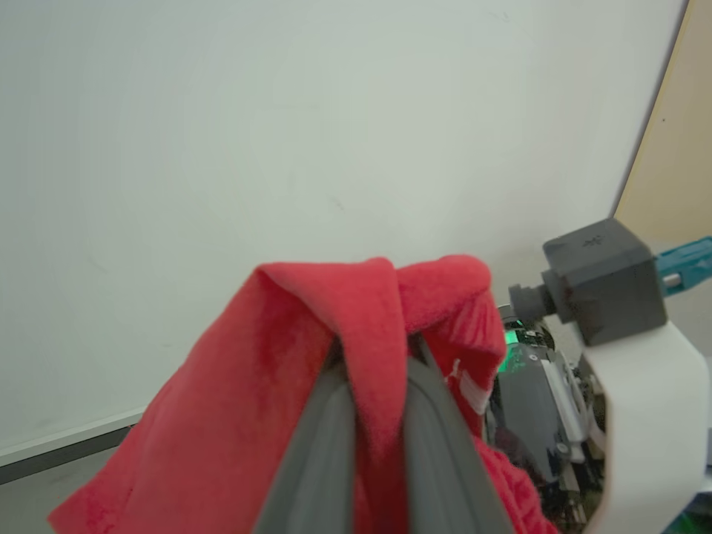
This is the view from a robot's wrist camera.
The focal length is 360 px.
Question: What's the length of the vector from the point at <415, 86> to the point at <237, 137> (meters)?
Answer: 0.398 m

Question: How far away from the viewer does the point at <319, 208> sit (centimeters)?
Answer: 74.8 cm

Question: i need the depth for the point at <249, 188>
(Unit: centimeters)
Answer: 65.4 cm

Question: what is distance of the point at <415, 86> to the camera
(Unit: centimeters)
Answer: 77.5 cm

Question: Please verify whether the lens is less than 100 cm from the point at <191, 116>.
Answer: yes

